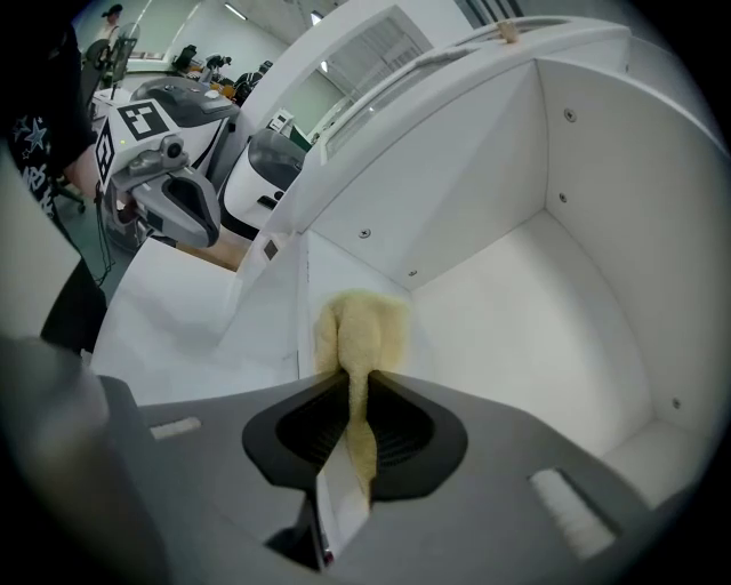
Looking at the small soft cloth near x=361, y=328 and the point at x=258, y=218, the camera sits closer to the small soft cloth near x=361, y=328.
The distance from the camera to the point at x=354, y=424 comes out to 0.101 metres.
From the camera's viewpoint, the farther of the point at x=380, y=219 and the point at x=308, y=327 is the point at x=380, y=219.
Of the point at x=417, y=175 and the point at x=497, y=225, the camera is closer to the point at x=417, y=175.
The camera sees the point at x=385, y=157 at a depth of 0.131 metres.
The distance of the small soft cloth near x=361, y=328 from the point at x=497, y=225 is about 0.275 metres.
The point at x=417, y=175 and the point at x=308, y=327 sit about 0.170 metres from each other.
